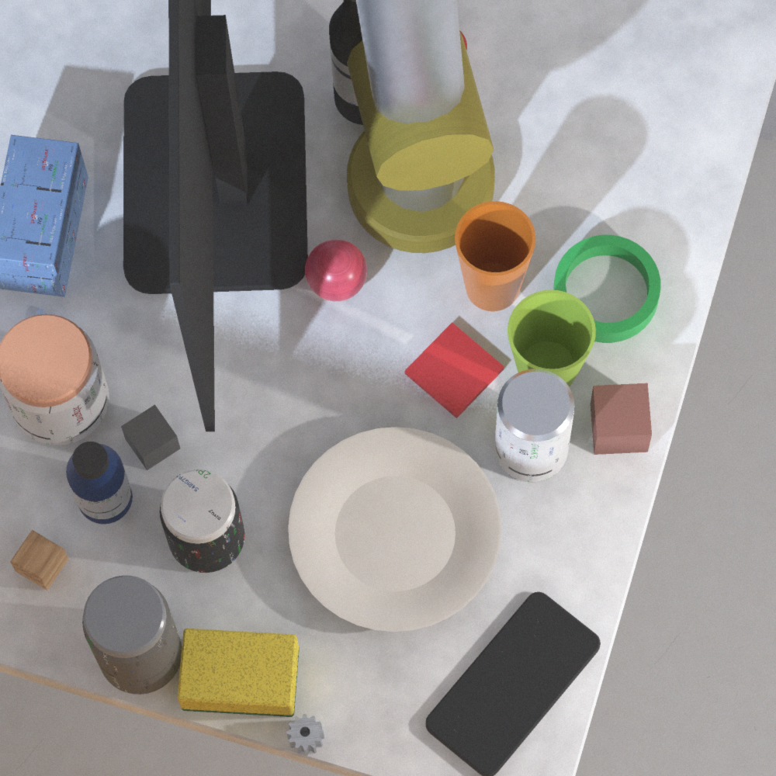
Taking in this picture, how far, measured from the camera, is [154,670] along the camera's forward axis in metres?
2.27

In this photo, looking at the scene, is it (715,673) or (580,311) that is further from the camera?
(715,673)

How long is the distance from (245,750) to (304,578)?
36.62 inches

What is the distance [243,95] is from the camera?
8.272 feet

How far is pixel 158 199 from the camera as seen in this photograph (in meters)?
2.49

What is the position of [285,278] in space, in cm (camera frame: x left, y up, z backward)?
(9.4, 10.0, -245.7)

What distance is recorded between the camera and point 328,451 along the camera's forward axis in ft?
7.84

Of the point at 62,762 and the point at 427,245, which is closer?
the point at 427,245

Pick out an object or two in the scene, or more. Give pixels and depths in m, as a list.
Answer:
- jar (53, 379): 2.319 m
- ball (336, 270): 2.411 m

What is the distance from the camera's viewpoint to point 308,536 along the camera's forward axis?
93.25 inches

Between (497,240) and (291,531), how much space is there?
32.5 centimetres

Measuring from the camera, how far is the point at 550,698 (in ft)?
7.62

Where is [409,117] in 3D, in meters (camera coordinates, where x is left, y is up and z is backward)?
(-0.018, 0.229, -2.264)

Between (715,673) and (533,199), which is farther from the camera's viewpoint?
(715,673)

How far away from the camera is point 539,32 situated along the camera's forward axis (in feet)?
8.37

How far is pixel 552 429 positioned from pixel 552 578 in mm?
156

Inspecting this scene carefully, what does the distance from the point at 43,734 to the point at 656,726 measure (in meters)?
0.74

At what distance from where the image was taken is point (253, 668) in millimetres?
2301
